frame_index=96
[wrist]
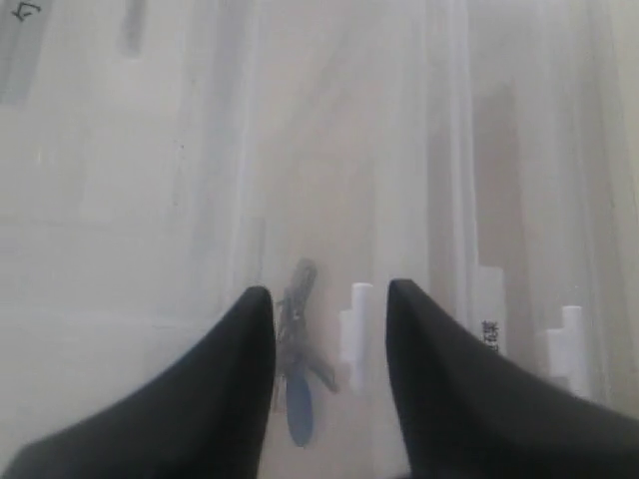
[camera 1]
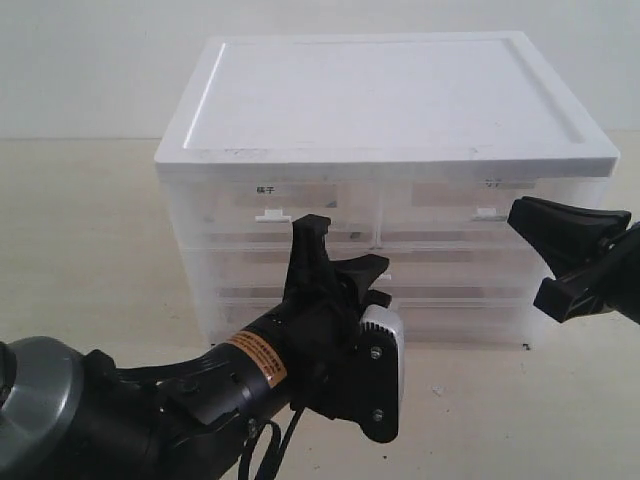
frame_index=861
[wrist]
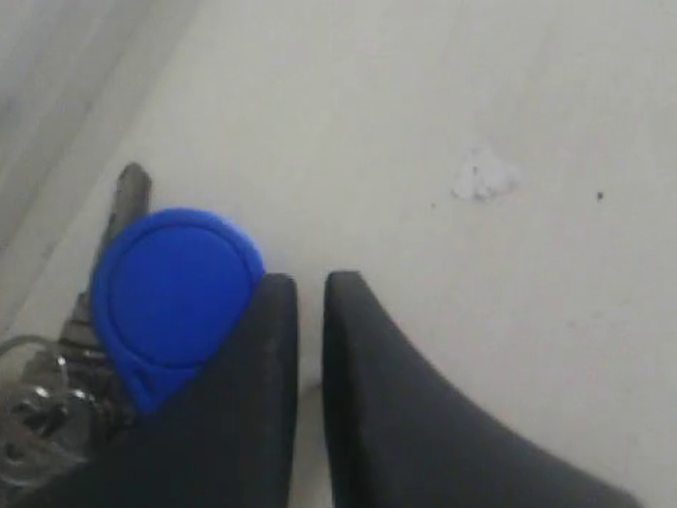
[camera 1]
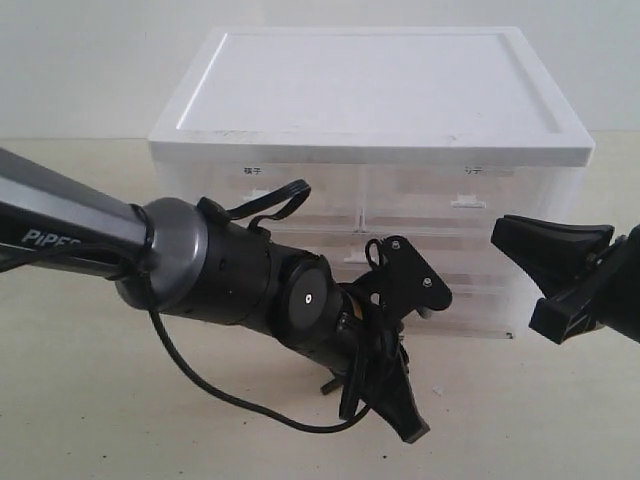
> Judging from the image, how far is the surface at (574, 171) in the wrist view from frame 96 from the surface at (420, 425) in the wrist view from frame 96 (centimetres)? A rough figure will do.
The segment joining the surface at (574, 171) in the wrist view from frame 96 and the surface at (420, 425) in the wrist view from frame 96 has a length of 16 centimeters.
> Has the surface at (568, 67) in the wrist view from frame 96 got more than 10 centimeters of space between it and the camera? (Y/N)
Y
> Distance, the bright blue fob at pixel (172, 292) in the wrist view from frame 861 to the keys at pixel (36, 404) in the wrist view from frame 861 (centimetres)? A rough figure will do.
A string stretched from the bright blue fob at pixel (172, 292) in the wrist view from frame 861 to the keys at pixel (36, 404) in the wrist view from frame 861 would measure 3 centimeters.
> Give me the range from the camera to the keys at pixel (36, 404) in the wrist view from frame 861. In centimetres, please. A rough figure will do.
The keys at pixel (36, 404) in the wrist view from frame 861 appears at a camera distance of 13 centimeters.
